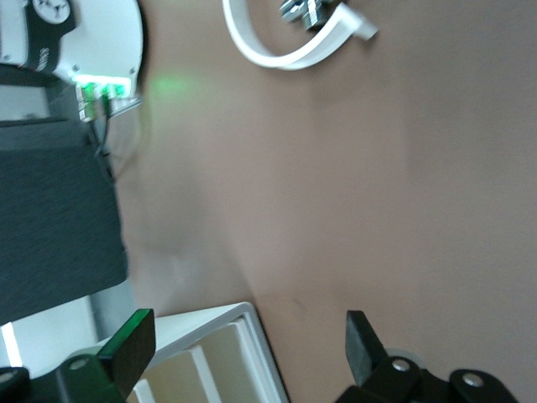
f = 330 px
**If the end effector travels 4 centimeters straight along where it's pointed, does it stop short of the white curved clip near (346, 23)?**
Yes.

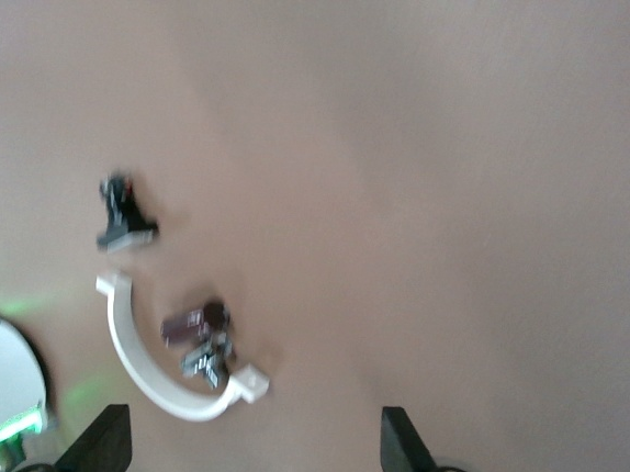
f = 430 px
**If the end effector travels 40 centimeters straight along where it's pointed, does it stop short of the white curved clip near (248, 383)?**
No.

